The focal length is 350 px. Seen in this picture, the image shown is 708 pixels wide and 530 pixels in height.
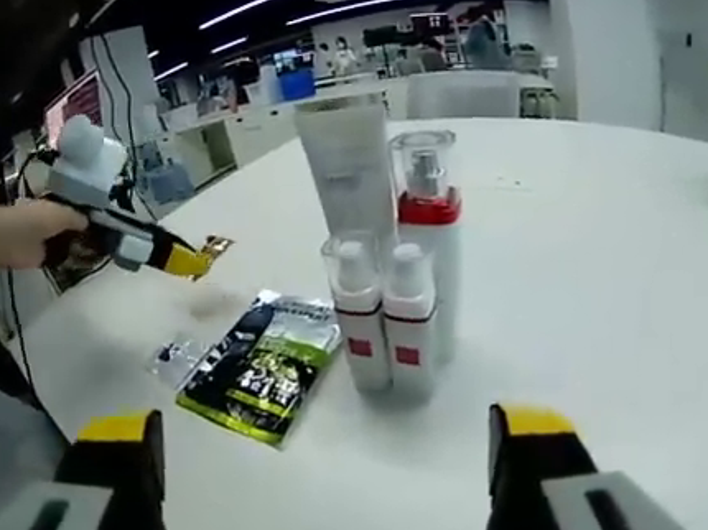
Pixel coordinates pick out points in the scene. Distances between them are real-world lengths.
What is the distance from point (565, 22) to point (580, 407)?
2.744 meters

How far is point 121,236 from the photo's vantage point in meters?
0.252

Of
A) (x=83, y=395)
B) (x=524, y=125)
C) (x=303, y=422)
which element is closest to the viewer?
(x=303, y=422)

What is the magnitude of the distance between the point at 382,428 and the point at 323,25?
5.954m

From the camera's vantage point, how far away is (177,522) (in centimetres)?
16.1

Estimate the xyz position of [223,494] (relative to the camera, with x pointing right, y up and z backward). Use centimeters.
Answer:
(-8.4, -15.6, -18.3)

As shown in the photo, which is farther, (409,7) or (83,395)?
(409,7)

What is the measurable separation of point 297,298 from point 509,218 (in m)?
0.293

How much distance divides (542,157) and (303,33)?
550.8 centimetres

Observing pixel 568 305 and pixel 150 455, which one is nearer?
pixel 150 455

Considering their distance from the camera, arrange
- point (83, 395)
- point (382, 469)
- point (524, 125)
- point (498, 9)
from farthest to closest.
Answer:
point (498, 9) > point (524, 125) > point (83, 395) > point (382, 469)

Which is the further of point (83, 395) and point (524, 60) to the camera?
point (524, 60)

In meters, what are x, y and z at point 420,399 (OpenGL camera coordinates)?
(0.049, -0.096, -0.232)

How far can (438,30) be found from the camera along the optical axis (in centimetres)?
373.9

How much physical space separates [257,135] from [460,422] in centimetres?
296.0

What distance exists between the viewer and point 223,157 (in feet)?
11.805

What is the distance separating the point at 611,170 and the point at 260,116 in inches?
106.26

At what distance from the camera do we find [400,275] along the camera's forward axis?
0.182 meters

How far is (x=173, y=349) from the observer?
0.319 m

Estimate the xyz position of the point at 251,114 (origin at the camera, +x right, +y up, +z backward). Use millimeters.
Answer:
(-863, 1293, -2667)

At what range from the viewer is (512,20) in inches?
152.94

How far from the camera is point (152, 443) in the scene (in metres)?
0.078

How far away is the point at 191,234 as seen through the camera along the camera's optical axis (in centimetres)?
57.3
